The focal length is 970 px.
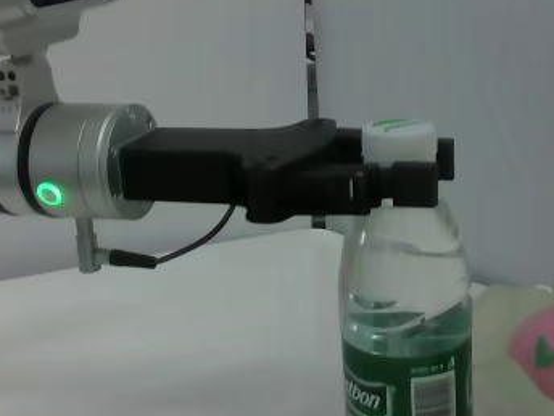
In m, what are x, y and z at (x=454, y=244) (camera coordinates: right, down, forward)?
(0.081, 0.016, 0.445)

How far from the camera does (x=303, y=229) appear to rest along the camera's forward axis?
1.02 metres

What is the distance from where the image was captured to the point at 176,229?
97.6 cm

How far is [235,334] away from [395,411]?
292mm

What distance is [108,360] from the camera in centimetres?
67.6

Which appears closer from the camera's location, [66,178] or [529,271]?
[66,178]

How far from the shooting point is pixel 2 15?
0.46m

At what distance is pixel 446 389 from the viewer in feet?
1.44

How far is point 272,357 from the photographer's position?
26.43 inches

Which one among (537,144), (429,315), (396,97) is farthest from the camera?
(396,97)

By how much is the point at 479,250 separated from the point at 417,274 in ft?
1.33

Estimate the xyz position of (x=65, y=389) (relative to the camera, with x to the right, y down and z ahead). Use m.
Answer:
(-0.135, 0.116, 0.631)

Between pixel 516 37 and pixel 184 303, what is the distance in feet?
1.09

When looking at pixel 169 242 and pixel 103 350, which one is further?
pixel 169 242

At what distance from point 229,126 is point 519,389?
53.9 centimetres

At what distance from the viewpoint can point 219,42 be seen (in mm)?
951

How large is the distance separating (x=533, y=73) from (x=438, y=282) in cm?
34.4

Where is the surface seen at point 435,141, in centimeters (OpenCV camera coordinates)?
(7.0, -3.0, 42.9)

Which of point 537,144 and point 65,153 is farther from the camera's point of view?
point 537,144

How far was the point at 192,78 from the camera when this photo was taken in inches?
37.27

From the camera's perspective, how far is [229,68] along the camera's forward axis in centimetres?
96.1

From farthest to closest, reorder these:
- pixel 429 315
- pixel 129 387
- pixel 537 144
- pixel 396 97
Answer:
pixel 396 97
pixel 537 144
pixel 129 387
pixel 429 315

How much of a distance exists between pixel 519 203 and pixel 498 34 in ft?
0.44
